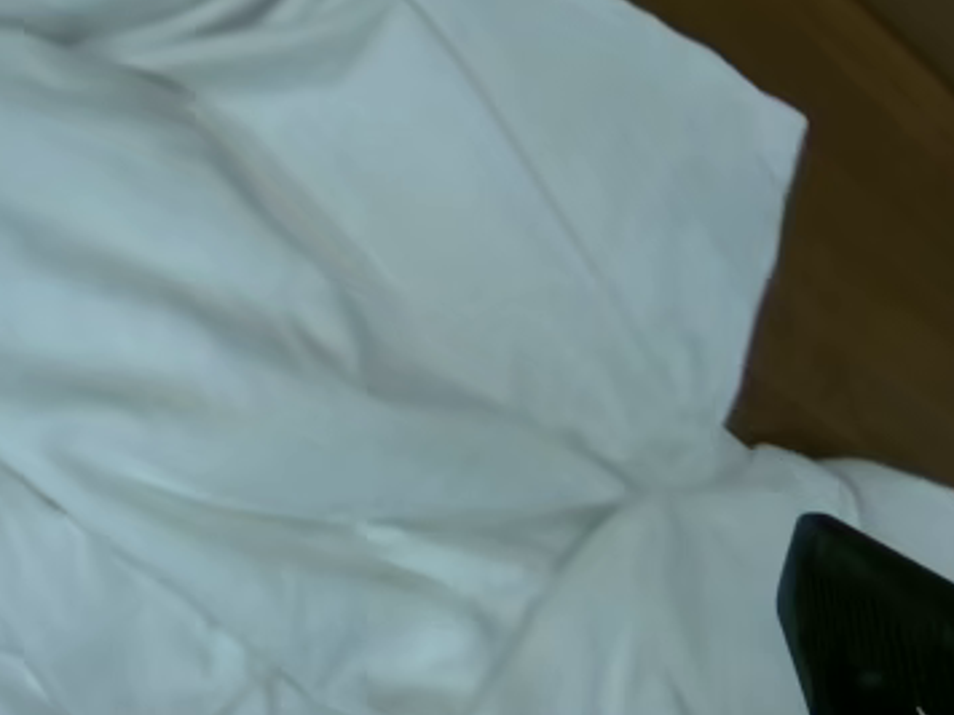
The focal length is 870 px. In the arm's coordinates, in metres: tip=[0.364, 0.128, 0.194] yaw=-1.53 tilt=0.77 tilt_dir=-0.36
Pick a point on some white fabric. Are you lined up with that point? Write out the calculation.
White fabric: pixel (180, 231)
Where the gripper would land if lowered straight down: (164, 496)
Gap right in the picture ~ 0.001 m
Gap up in the picture ~ 0.076 m
Picture right, in the arm's axes = (cos(yaw), sin(yaw)) = (cos(-1.53), sin(-1.53)) = (0.041, -0.999)
Picture up, in the arm's axes = (-sin(yaw), cos(yaw)) = (0.999, 0.041)
Move = gap right * picture right + gap up * picture up = 0.001 * (0.041, -0.999) + 0.076 * (0.999, 0.041) = (0.076, 0.002) m
New position = tip + move = (0.364, 0.128) + (0.076, 0.002) = (0.440, 0.130) m
Distance to move = sqrt(0.076**2 + 0.002**2) = 0.076 m
Lined up (within 0.02 m)? 0.076 >= 0.02, so no
